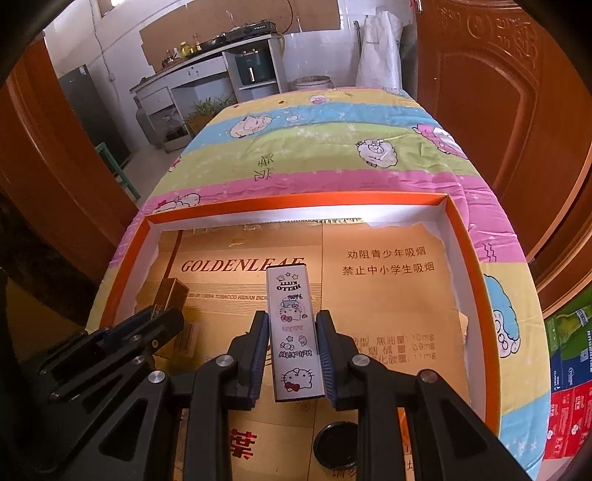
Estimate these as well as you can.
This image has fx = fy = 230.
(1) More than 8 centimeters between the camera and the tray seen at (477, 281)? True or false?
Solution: true
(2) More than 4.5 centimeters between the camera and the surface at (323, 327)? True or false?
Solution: true
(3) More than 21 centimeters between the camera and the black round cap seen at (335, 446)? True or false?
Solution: false
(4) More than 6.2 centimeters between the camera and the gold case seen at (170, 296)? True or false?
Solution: true
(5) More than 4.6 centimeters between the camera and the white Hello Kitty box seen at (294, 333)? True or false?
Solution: true
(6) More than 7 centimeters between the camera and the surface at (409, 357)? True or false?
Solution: true
